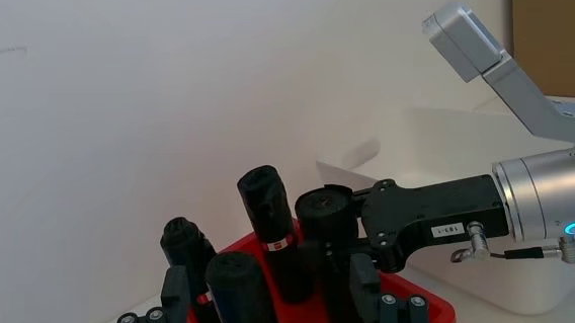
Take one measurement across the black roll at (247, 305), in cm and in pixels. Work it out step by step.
Real span ~ 3.8 cm
Edges: (220, 315), (270, 297)
Apparent span = sqrt((270 - 220)**2 + (315 - 297)**2) = 53 px
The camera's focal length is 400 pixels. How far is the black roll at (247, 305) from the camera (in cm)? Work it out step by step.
Depth = focal length * real span / apparent span = 400 * 3.8 / 53 = 28.7 cm
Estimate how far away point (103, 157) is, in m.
0.473
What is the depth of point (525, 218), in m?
0.257
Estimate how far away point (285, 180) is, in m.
0.612
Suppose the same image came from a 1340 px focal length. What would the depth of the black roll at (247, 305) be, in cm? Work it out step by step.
Depth = focal length * real span / apparent span = 1340 * 3.8 / 53 = 96.1 cm
